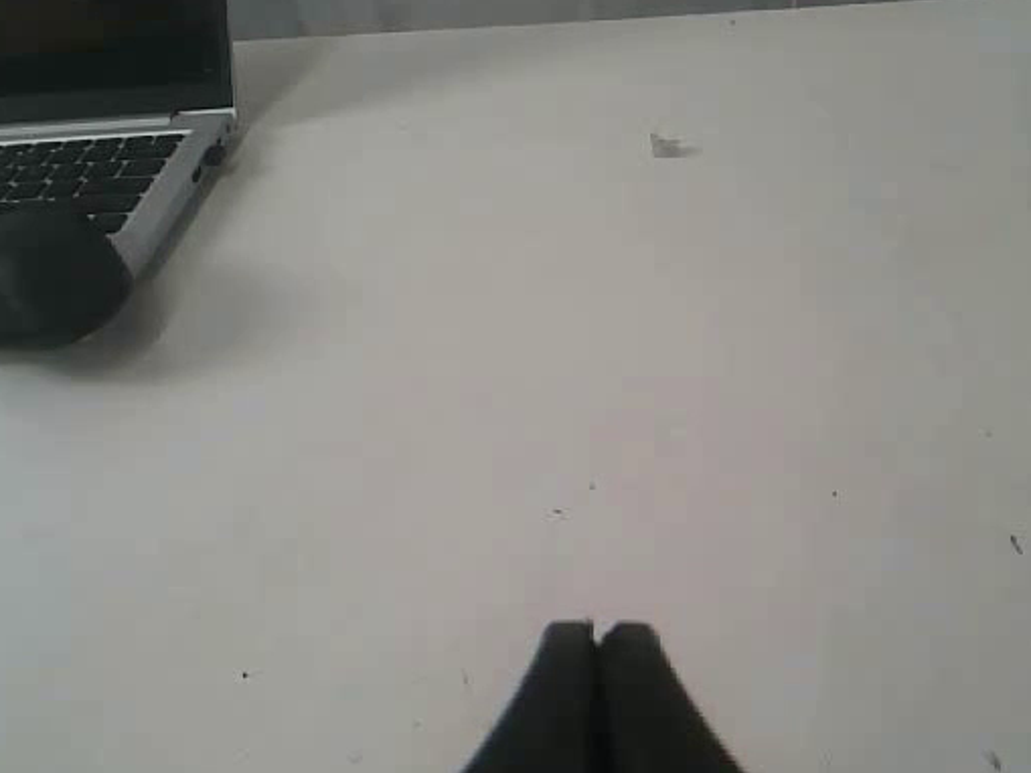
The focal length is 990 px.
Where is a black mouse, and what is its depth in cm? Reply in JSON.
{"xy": [37, 276], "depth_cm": 36.2}
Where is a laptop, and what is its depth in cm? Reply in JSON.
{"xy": [88, 98], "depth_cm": 53.4}
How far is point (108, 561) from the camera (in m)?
0.315
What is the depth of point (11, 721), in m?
0.270
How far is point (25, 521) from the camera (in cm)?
33.2
